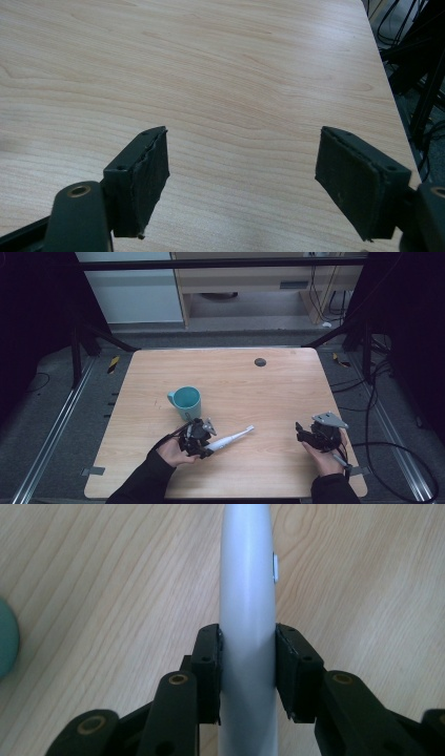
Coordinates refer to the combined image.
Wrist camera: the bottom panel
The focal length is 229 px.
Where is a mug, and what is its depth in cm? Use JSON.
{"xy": [9, 638], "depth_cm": 12.0}
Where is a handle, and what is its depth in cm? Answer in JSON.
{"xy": [248, 619], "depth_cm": 8.9}
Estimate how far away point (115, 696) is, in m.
0.128
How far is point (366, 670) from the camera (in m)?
0.133
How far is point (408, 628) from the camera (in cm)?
13.5
